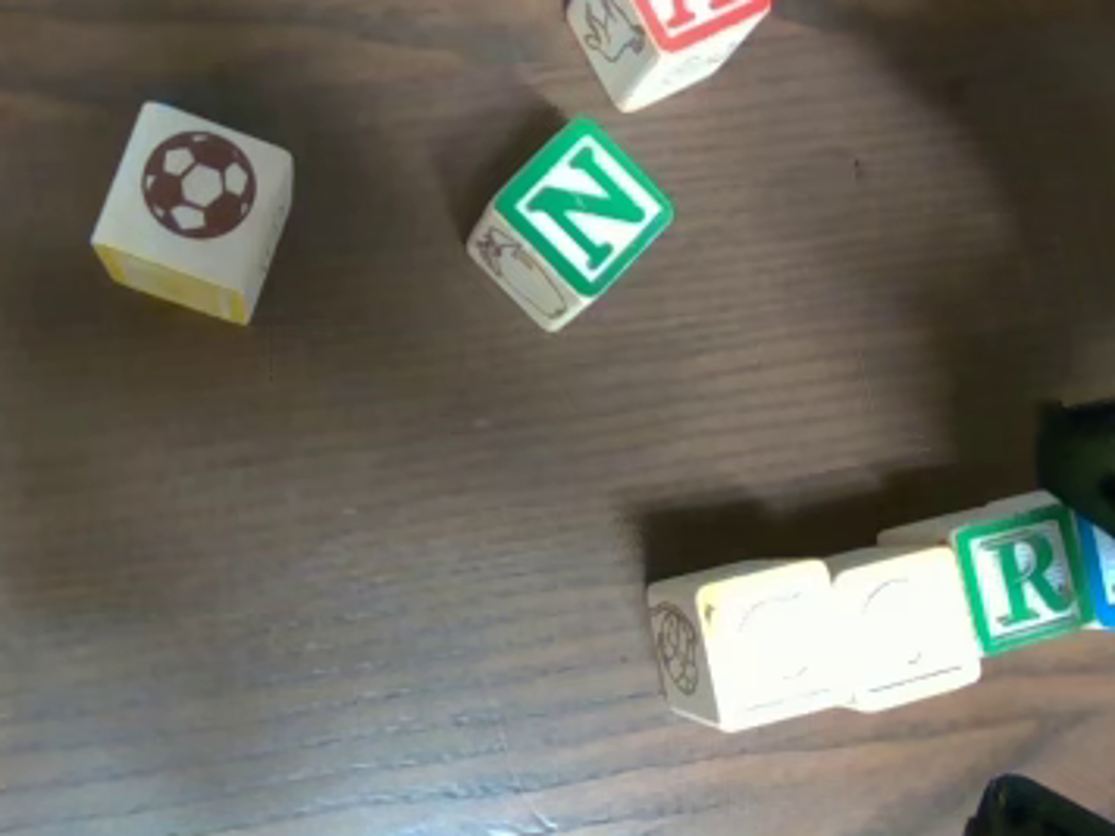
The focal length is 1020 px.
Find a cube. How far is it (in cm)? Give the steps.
Location: (195, 211)
Edge pixels: (113, 184), (276, 242)
Size in pixels = √((276 - 113)² + (242 - 184)²) = 173 px
Real size ≈ 3.2 cm
Distance from the camera = focal length × real size / size in pixels = 1020 × 3.2 / 173 = 18.9 cm
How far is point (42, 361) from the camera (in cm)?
21.5
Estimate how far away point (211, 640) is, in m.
0.217
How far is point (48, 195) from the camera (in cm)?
21.9
